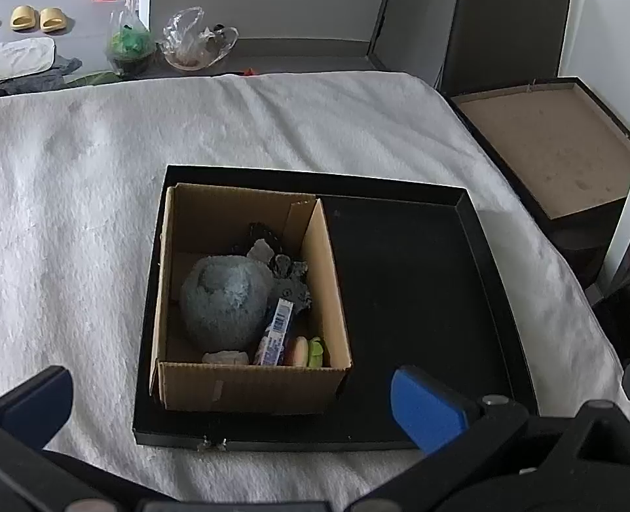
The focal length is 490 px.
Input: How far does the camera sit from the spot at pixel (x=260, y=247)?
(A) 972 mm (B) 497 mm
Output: (B) 497 mm
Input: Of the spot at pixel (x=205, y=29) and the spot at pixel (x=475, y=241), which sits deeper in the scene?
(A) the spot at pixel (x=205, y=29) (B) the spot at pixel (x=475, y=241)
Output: (A) the spot at pixel (x=205, y=29)
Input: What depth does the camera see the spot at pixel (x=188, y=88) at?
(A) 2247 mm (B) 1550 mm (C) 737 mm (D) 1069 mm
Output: (C) 737 mm
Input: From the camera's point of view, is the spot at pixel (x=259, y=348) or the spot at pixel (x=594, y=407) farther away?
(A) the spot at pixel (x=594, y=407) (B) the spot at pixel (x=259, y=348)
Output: (B) the spot at pixel (x=259, y=348)
